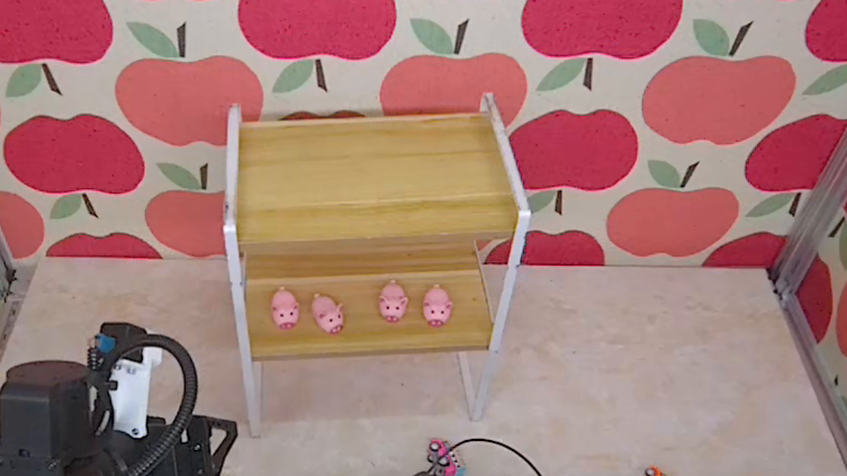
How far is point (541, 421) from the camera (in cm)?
106.9
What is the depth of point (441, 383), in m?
1.10
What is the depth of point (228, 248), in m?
0.79
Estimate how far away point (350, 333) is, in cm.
95.0
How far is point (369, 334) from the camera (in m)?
0.95
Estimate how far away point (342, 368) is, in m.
1.12
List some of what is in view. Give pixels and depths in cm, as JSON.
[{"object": "pink toy pig", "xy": [285, 310], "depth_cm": 94.3}, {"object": "pink toy pig", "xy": [329, 315], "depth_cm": 93.6}, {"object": "pink toy pig front", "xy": [436, 304], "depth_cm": 95.0}, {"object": "wooden two-tier shelf white frame", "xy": [351, 235], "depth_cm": 80.2}]
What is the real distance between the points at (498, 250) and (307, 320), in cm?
43.2
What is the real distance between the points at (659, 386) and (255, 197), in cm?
61.0
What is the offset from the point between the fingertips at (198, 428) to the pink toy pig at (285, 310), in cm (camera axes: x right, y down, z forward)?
6.8, -11.9, 17.2
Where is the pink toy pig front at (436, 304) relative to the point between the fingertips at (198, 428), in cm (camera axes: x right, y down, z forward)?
24.2, -12.6, 17.9
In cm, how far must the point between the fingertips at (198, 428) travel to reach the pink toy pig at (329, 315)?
23.2
